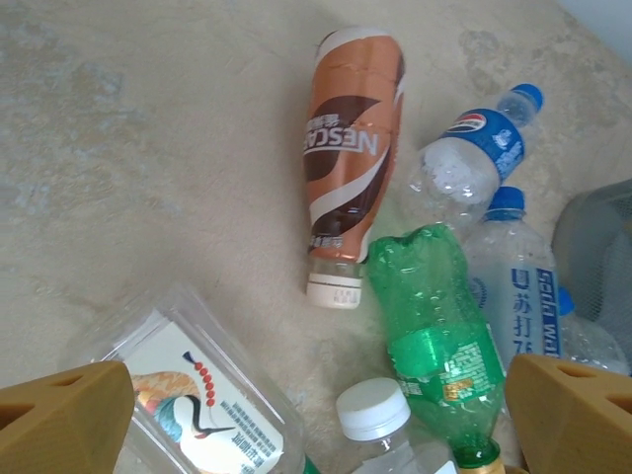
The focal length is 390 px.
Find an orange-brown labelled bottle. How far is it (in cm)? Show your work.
Location: (352, 130)
Opposite edges: (329, 306), (365, 28)
Size in pixels = √((365 - 329)² + (306 - 28)²) = 280 px
Physical size ≈ 16.0 cm
Depth = focal length · physical size / size in pixels = 390 · 16.0 / 280 = 22.3 cm
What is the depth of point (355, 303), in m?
0.23
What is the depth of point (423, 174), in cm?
26.0
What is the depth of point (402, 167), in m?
0.30
